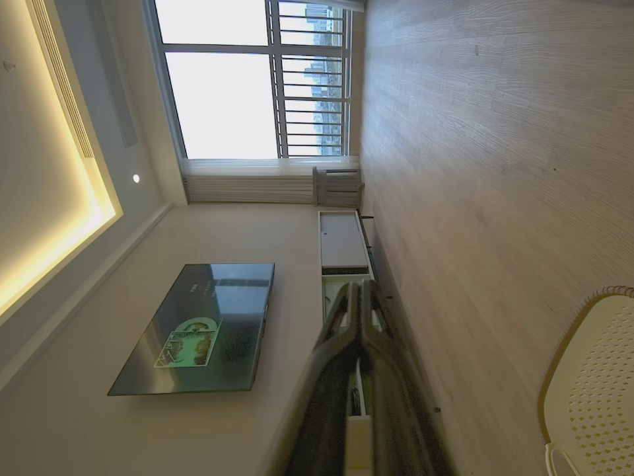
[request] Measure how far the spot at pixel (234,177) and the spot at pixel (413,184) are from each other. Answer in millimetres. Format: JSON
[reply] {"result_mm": 2828}
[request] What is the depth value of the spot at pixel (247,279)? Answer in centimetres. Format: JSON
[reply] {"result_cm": 261.7}
